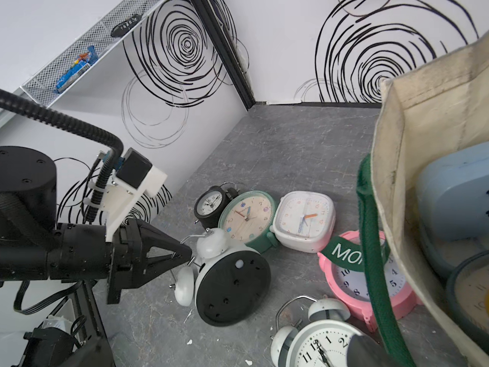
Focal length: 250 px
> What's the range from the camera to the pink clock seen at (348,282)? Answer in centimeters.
33.4 cm
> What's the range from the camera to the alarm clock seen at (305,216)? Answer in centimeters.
42.0 cm
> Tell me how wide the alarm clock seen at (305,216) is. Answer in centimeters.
9.5 cm
